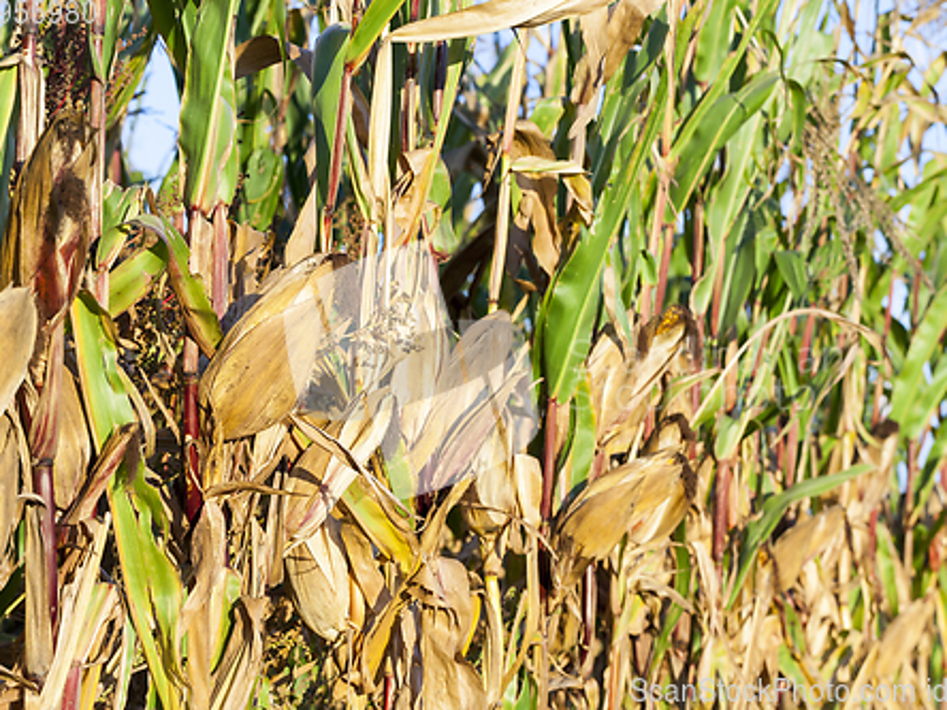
* **the yellowed corn husk near x=267, y=352 distance from the green corn leaf near x=587, y=273:** 16 inches
* **the green corn leaf near x=587, y=273/the yellowed corn husk near x=267, y=352 closer to camera:** The yellowed corn husk
* **est. distance the reddish stalk near x=47, y=463 to point x=429, y=491:** 17 inches
* **est. distance point x=141, y=574 to point x=267, y=406:** 9 inches
* **measured depth of the reddish stalk near x=47, y=463:** 42 inches
* **depth reading for point x=225, y=107:** 46 inches
* **lens-to-point x=267, y=406 distance:** 44 inches
* **distance from camera to point x=141, y=574:** 44 inches
